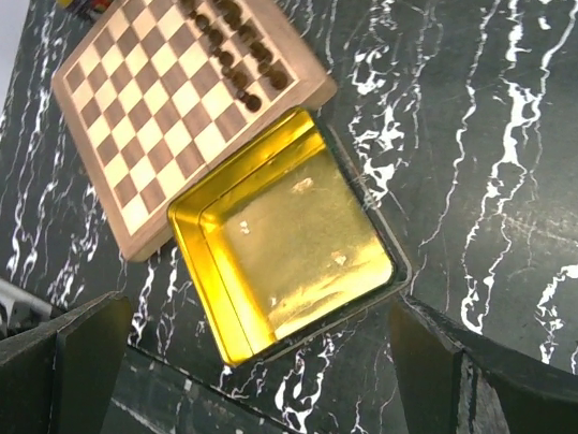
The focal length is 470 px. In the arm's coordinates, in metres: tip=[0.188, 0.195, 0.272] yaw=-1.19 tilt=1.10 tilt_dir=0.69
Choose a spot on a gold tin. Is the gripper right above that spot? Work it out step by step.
Gold tin: at (296, 259)
Spot straight below the gripper: (433, 308)
Offset right in the picture ≈ -0.121 m
Offset up in the picture ≈ 0.046 m
Picture right, in the arm's axes = (cos(yaw), sin(yaw)) = (cos(-1.19), sin(-1.19)) = (0.372, -0.928)
Picture up, in the arm's axes = (-sin(yaw), cos(yaw)) = (0.928, 0.372)
Move = offset right × picture right + offset up × picture up = -0.121 × (0.372, -0.928) + 0.046 × (0.928, 0.372) = (-0.002, 0.129) m
Target = tip + move = (0.188, 0.195) + (-0.002, 0.129) = (0.186, 0.324) m
Distance to move = √((-0.002)² + 0.129²) = 0.129 m
Lined up (within 0.02 m)? 0.129 ≥ 0.02, so no
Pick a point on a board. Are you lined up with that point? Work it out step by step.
Board: at (160, 109)
Spot straight below the gripper: (433, 308)
Offset right in the picture ≈ -0.268 m
Offset up in the picture ≈ 0.216 m
Picture right, in the arm's axes = (cos(yaw), sin(yaw)) = (cos(-1.19), sin(-1.19)) = (0.372, -0.928)
Picture up, in the arm's axes = (-sin(yaw), cos(yaw)) = (0.928, 0.372)
Move = offset right × picture right + offset up × picture up = -0.268 × (0.372, -0.928) + 0.216 × (0.928, 0.372) = (0.101, 0.329) m
Target = tip + move = (0.188, 0.195) + (0.101, 0.329) = (0.289, 0.524) m
Distance to move = √(0.101² + 0.329²) = 0.344 m
Lined up (within 0.02 m)? 0.344 ≥ 0.02, so no
